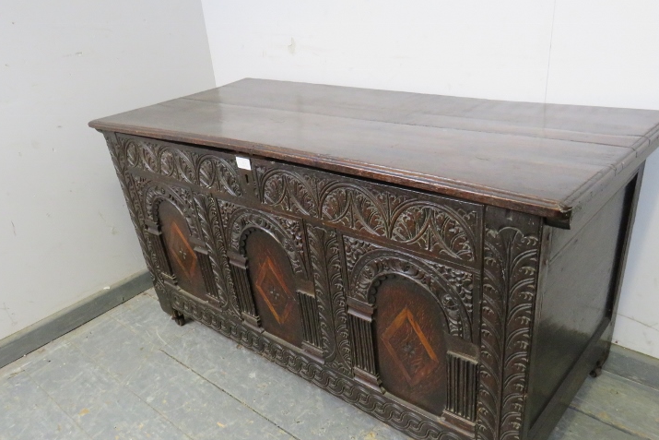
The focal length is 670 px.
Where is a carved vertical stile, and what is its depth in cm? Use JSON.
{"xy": [504, 345], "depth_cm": 142.2}
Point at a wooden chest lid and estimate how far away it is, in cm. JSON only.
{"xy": [421, 139], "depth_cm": 156.0}
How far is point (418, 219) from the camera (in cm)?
141.8
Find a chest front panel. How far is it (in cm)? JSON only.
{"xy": [347, 285], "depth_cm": 166.9}
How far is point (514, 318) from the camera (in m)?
1.374
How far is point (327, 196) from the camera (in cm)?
156.1
